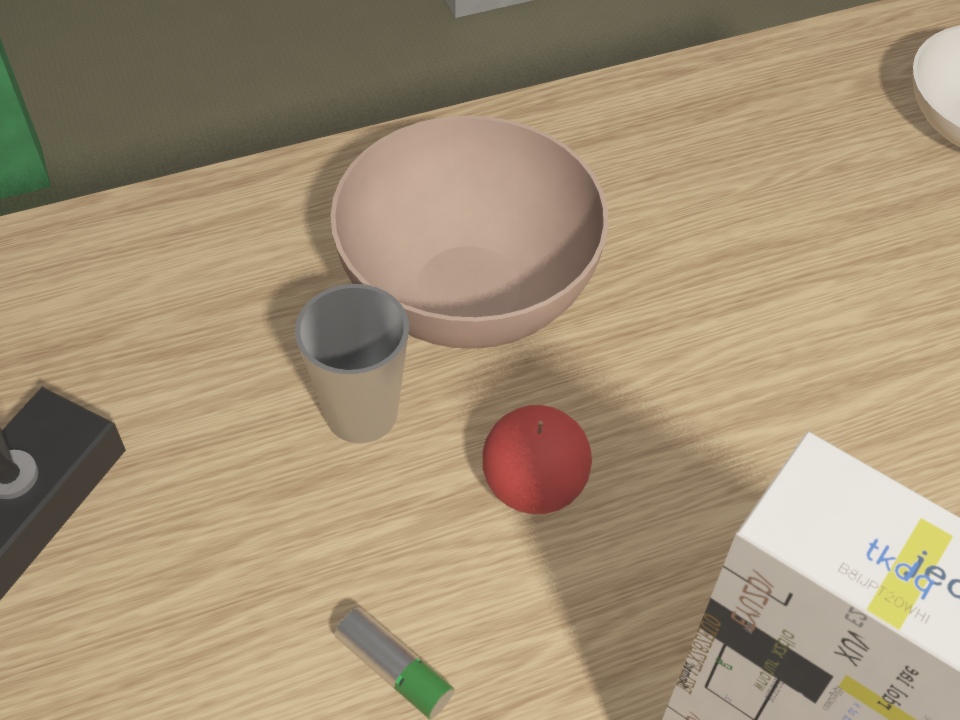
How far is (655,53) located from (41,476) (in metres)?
1.823

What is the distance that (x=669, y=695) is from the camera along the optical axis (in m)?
0.662

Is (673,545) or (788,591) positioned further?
(673,545)

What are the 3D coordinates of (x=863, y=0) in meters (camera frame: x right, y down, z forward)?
(0.757, -0.709, 2.402)

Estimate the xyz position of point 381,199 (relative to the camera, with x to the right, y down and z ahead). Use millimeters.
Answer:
(-66, -108, 821)

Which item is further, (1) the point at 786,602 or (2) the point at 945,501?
(2) the point at 945,501

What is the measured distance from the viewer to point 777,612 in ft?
1.395

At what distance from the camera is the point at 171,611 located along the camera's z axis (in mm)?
686

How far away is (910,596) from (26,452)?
504 mm

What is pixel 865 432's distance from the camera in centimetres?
76.4

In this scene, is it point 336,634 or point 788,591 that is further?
point 336,634

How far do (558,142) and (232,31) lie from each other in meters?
1.673

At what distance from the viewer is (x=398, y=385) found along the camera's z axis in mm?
722

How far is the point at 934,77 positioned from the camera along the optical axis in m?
0.937

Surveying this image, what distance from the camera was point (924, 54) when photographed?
3.025ft

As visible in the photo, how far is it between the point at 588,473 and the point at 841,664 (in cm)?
29.1

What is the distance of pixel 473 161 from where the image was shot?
0.836 metres
